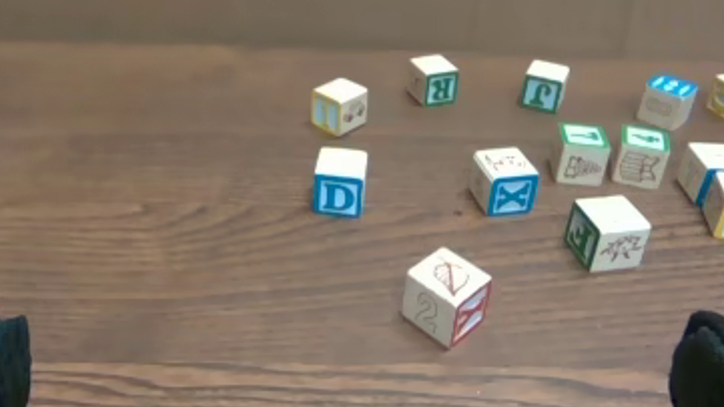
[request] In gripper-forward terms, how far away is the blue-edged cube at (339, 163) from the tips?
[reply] 27.5 centimetres
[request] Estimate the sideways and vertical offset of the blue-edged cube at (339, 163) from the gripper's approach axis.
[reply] right 0.8 centimetres, down 12.8 centimetres
